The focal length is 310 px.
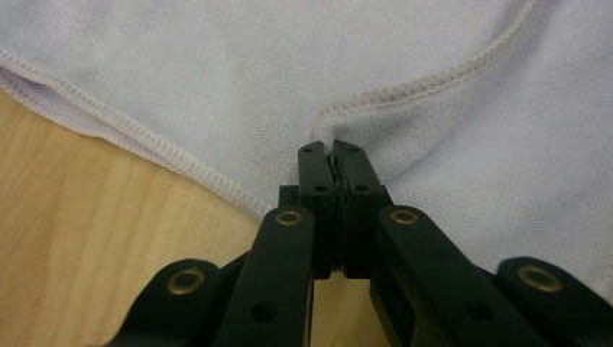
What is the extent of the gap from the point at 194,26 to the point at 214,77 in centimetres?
3.2

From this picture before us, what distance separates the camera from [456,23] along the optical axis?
4.90 inches

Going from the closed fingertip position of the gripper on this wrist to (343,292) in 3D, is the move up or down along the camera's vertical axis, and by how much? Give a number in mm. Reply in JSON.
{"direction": "down", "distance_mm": 38}

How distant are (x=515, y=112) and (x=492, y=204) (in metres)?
0.04

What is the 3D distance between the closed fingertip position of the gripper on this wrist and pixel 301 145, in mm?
20

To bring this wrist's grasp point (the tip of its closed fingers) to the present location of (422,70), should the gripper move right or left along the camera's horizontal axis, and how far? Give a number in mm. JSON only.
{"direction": "right", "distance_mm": 35}

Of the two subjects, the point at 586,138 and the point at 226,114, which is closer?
the point at 586,138

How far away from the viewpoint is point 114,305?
11.5cm

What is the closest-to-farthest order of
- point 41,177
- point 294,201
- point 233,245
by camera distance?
point 294,201 < point 233,245 < point 41,177

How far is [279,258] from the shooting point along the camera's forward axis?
0.206 feet

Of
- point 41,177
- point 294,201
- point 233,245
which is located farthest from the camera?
point 41,177

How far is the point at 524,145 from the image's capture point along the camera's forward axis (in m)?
0.10

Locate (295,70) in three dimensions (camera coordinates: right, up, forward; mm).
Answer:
(-5, 44, 133)

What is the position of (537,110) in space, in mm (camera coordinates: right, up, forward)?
(77, 21, 104)

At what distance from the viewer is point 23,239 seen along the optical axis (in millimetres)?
131

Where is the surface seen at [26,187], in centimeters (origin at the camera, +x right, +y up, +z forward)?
(-12.6, -0.6, 14.0)

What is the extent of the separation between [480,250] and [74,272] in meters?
0.15

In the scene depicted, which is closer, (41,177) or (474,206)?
(474,206)

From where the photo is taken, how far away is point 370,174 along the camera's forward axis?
9.0 cm

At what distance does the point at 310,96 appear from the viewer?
12.8 cm

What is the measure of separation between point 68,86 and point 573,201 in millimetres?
195

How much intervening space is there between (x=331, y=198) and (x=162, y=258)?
0.246 ft

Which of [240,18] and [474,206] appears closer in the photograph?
[474,206]

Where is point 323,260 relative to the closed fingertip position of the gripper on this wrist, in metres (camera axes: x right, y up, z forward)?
(-0.005, -0.022, -0.025)

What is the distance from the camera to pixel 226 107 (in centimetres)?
13.1

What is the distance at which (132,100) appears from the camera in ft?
0.45
